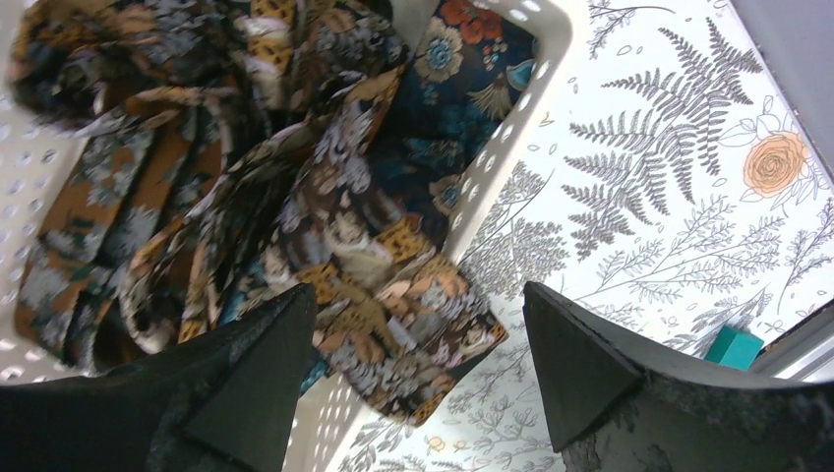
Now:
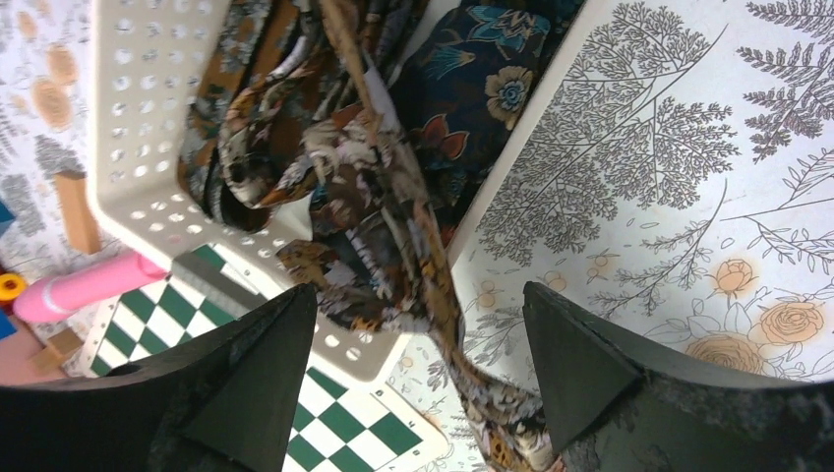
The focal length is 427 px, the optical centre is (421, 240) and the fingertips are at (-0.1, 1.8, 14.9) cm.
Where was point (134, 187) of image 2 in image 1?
out of view
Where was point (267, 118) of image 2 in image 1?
[172, 255]
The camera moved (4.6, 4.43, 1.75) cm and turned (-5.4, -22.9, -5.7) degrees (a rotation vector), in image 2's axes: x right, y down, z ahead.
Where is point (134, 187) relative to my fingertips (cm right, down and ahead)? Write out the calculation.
Match in image 1: out of view, so can't triangulate
Depth by eye: about 27.1 cm
Right of the camera: about -18.4 cm
Down from the camera: about -3.5 cm
From the fingertips = (right, down, depth) - fingertips = (-18.4, -3.5, 27.1) - (-0.1, 1.8, 14.9) = (-18.3, -5.3, 12.2) cm
Between the fingers? no
